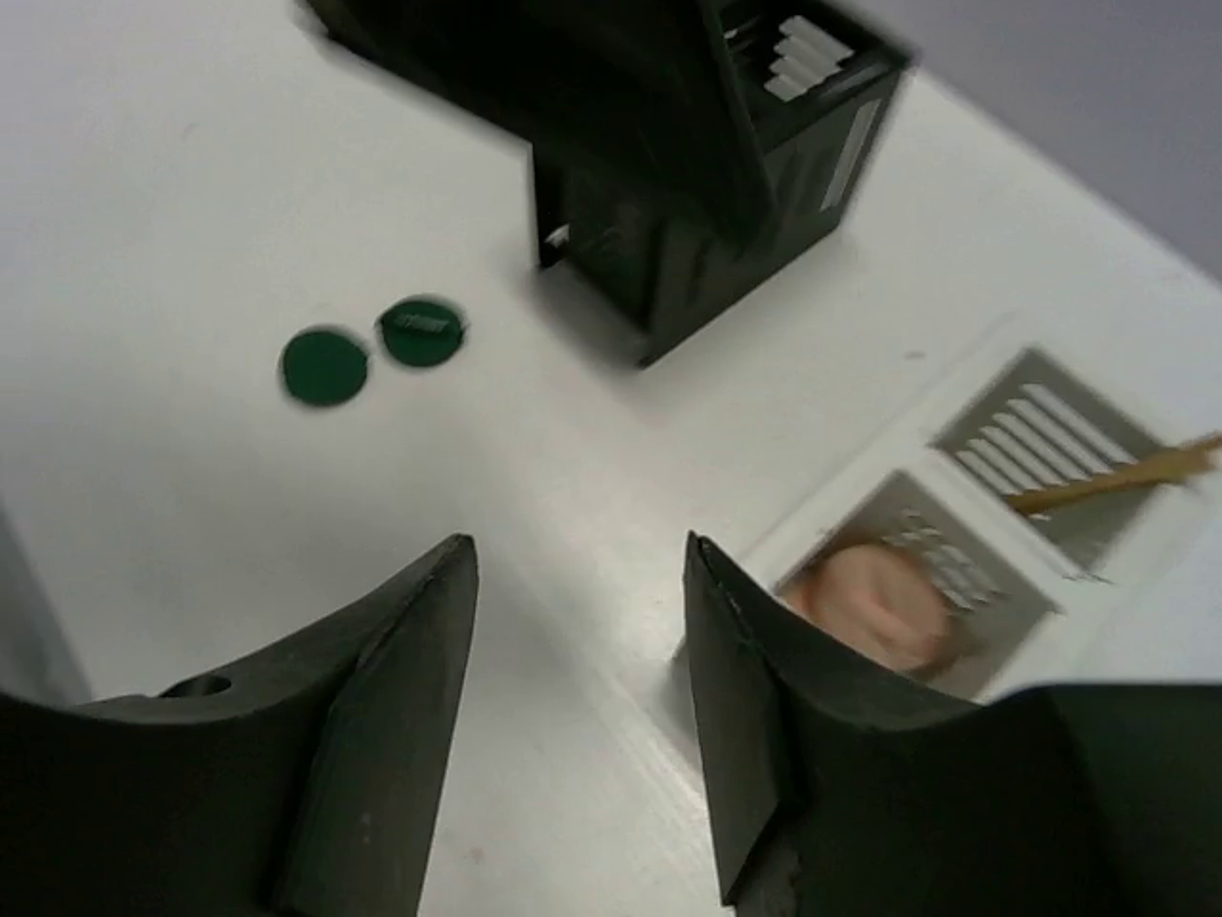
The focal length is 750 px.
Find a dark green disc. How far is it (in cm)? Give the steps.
Pixel: (325, 362)
Edges: (281, 366), (367, 366)
Size in pixels = 367 - 281 = 86 px
Actual size ≈ 5.1 cm
Depth = focal length × actual size / size in pixels = 750 × 5.1 / 86 = 44.5 cm
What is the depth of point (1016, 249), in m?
0.510
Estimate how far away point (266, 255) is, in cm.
48.4
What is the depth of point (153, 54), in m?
0.567
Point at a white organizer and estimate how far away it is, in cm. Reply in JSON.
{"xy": [1020, 419], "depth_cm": 34.4}
